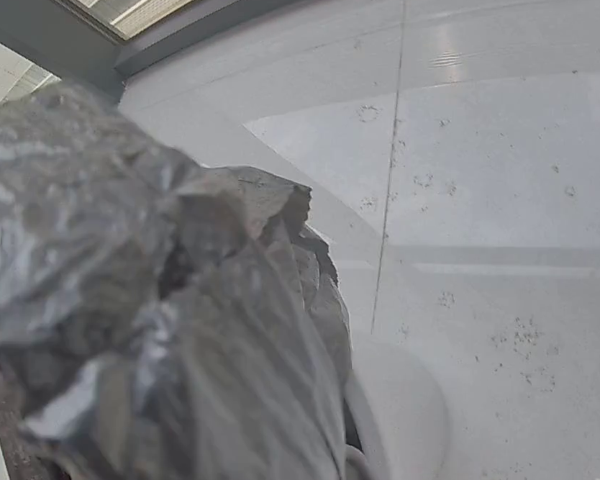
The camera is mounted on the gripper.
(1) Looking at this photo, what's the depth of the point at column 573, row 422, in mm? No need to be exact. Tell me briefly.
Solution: Approximately 252 mm.
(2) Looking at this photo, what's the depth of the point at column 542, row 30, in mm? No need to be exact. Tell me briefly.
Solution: Approximately 356 mm.
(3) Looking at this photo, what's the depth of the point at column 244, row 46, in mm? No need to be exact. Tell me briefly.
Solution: Approximately 666 mm.
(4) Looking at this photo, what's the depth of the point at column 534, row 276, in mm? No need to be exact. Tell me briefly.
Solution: Approximately 306 mm.
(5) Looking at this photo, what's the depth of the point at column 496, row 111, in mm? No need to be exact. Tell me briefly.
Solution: Approximately 368 mm.
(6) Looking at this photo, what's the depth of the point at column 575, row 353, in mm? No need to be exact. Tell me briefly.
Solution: Approximately 267 mm.
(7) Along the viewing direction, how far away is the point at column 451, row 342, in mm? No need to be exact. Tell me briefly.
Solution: Around 333 mm.
